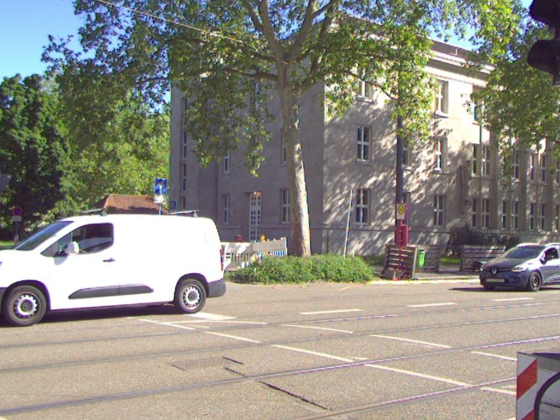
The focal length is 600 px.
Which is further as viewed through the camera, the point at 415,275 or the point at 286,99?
the point at 415,275

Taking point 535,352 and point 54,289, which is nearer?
point 535,352

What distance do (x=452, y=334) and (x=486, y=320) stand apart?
1.77 m

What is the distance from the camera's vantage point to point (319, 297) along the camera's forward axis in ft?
46.8

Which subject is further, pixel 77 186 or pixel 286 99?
pixel 77 186

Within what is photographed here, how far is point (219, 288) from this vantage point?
11657mm

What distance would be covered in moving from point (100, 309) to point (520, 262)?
42.5 feet

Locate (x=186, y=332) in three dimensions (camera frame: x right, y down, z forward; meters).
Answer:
(-1.38, 1.73, 8.83)

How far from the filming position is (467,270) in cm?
2473

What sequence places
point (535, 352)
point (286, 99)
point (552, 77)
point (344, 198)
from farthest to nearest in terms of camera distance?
point (344, 198) > point (286, 99) > point (535, 352) > point (552, 77)

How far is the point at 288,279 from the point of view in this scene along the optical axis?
19484 mm

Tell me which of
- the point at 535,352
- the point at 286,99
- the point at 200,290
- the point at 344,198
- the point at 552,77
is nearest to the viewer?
the point at 552,77

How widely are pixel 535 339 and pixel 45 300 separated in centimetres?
761

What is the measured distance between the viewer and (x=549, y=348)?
26.6 ft

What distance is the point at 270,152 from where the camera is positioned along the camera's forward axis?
1469 inches

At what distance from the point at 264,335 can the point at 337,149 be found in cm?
2593

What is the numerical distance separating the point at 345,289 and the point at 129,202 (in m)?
49.8

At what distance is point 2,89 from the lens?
155 ft

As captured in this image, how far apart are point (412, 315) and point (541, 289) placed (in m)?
8.06

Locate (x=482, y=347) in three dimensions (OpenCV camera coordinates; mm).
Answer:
(2729, 1789, 8123)

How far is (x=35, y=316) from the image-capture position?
9.57m

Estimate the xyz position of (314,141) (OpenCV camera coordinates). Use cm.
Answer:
(195, -363, 3365)

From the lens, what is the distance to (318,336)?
870cm
